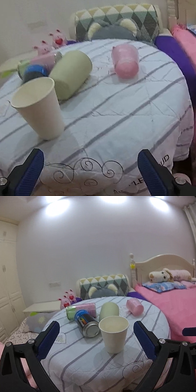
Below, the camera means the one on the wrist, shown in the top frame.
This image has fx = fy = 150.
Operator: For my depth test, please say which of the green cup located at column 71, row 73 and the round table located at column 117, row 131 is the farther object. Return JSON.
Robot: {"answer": "green cup"}
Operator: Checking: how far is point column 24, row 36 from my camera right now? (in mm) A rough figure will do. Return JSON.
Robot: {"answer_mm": 1486}
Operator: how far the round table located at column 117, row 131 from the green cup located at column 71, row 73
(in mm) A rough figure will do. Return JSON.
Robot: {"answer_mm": 147}
